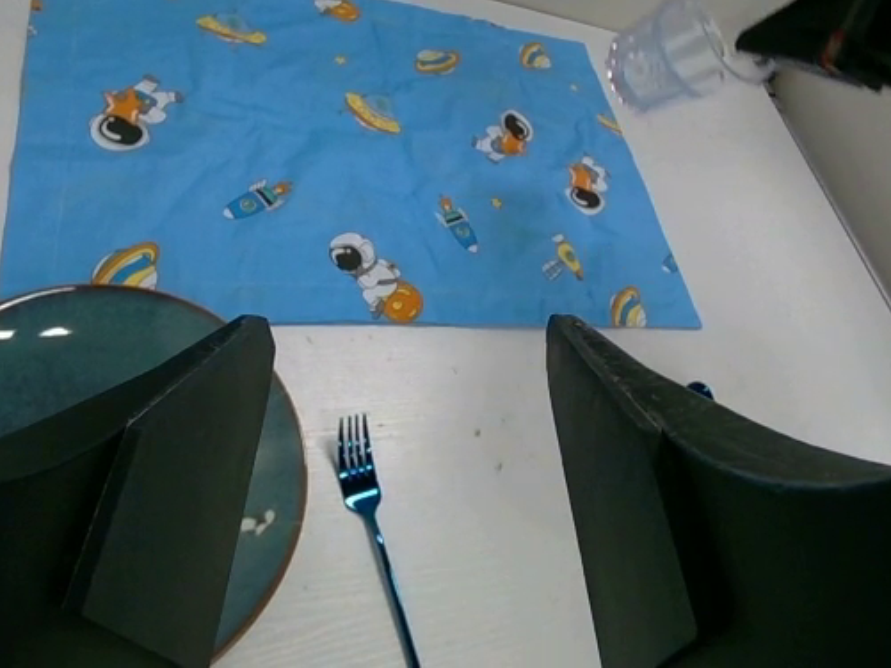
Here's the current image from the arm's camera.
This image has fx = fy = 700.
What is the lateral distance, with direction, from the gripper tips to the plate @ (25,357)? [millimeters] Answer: Estimate: 209 millimeters to the left.
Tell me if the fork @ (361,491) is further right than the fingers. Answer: nope
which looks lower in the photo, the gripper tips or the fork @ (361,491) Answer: In the photo, the fork @ (361,491) appears lower than the gripper tips.
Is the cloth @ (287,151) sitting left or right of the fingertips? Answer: It's left for the cloth @ (287,151).
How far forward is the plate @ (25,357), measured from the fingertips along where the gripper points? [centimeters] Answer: The plate @ (25,357) is 11 centimeters ahead.
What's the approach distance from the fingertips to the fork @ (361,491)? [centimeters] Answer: About 7 centimeters along the axis.
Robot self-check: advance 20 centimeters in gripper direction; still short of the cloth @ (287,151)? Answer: yep
